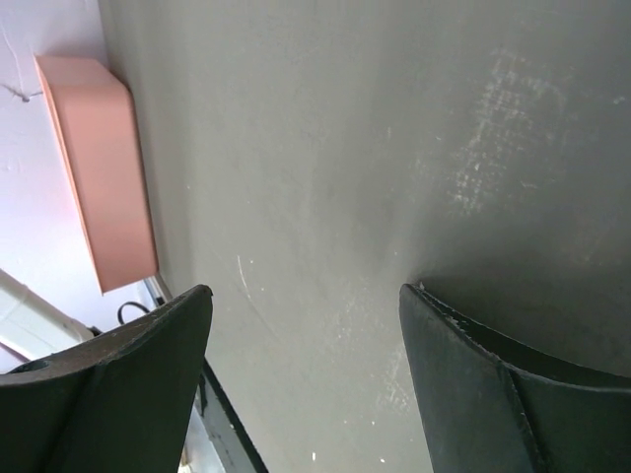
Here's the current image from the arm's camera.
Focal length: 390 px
what is distance between the spot at (162, 386) and the spot at (244, 394)
Answer in centimetres. 30.2cm
please estimate depth for the spot at (527, 195)
Answer in centimetres. 10.3cm
If I'm looking through this camera, how far away is the spot at (186, 53) (centimetres)? 28.4cm
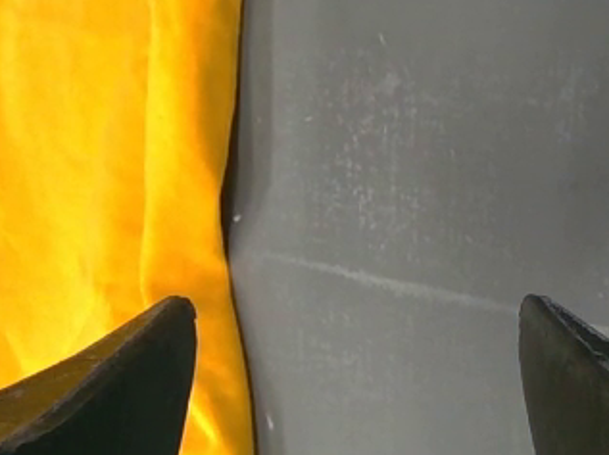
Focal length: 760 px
what is distance between the spot at (95, 66) and the spot at (410, 331)
Answer in centimetres. 14.1cm
please estimate depth for the spot at (216, 327)
Answer in centimetres. 25.8cm
If I'm looking through this camera, how far away is the spot at (146, 91) (centimetres)? 24.9cm
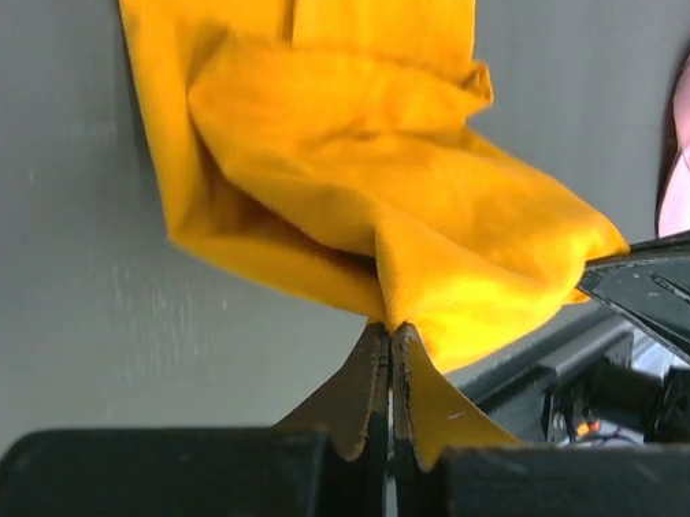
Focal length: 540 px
what is distance between the spot at (482, 127) and the spot at (655, 222)
Answer in centimetres. 38.5cm
please estimate depth for the spot at (189, 51)
Answer in centimetres. 19.7cm
If I'm looking through this camera, how far away is the spot at (122, 22) (centimetres)? 19.0cm
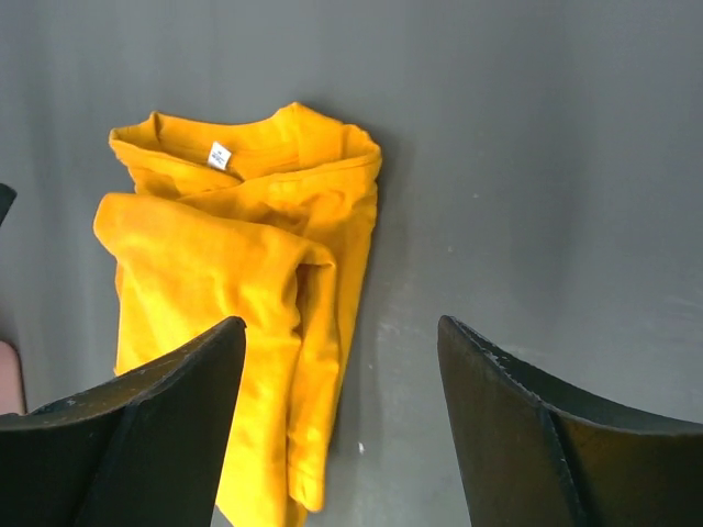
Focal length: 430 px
what is distance between the spot at (605, 83) and the spot at (169, 405)
Answer in centimetres. 18.5cm
please estimate depth for the spot at (269, 283)
Answer in centimetres. 19.6cm
If I'm looking through this camera, how far away is the spot at (605, 83) (centimetres)? 16.5cm
